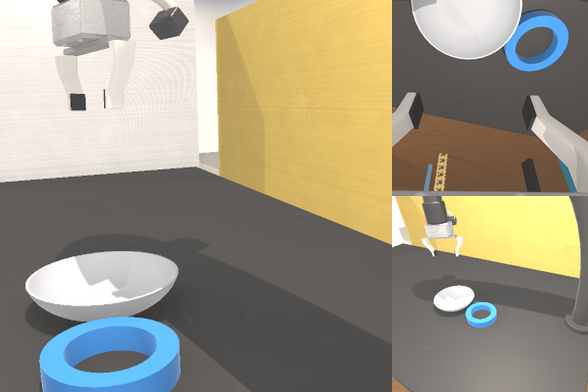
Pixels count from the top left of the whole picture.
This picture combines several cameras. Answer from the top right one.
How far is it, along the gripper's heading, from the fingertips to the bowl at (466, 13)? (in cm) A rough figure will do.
21cm
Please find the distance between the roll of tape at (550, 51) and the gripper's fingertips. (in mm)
261mm
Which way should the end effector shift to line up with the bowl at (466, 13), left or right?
Left
